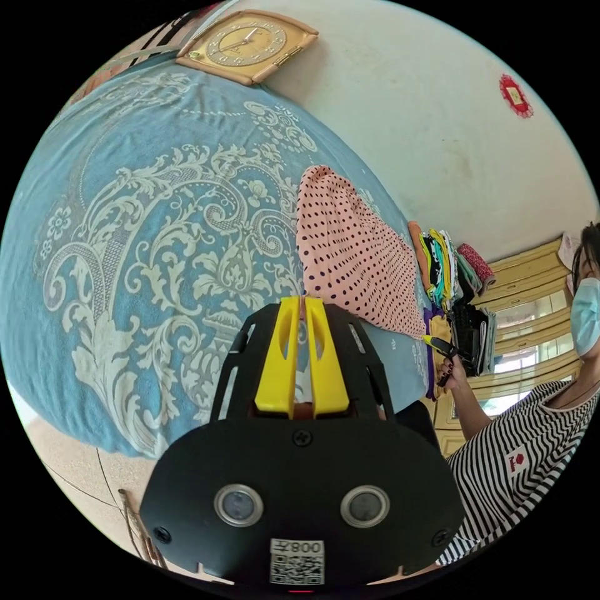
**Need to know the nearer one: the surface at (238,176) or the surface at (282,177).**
The surface at (238,176)

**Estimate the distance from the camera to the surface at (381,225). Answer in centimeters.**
Approximately 59.8 cm

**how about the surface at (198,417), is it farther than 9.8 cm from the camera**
Yes

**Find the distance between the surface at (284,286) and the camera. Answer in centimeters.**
Approximately 26.9 cm

